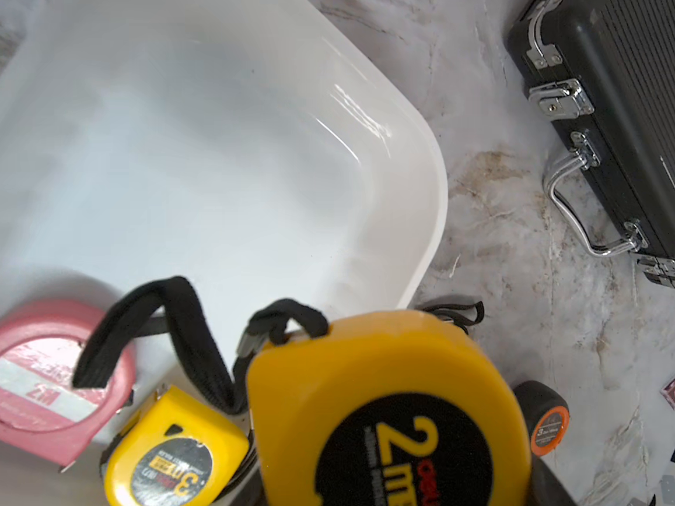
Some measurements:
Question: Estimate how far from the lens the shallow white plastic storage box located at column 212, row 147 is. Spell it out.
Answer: Twenty-one centimetres.

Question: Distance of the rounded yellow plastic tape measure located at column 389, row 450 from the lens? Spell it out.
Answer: Seven centimetres.

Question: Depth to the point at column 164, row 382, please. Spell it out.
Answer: Twenty-three centimetres.

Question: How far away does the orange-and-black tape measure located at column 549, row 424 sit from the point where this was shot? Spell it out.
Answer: Thirty centimetres.

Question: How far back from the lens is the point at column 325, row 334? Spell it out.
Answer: Eight centimetres.

